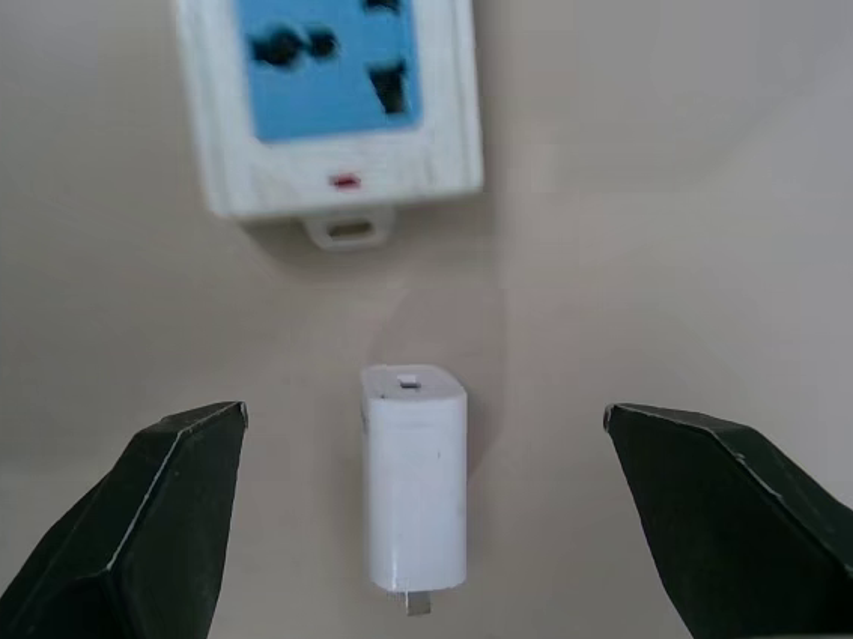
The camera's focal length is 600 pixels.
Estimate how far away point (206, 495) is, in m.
0.082
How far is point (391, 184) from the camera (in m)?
0.122
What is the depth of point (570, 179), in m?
0.158
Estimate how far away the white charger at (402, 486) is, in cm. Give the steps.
True size ≈ 2.3 cm
Endpoints: (366, 488), (466, 485)
Size in pixels = √((466 - 366)² + (488 - 485)²) = 100 px
Distance = focal length · true size / size in pixels = 600 · 2.3 / 100 = 13.8 cm
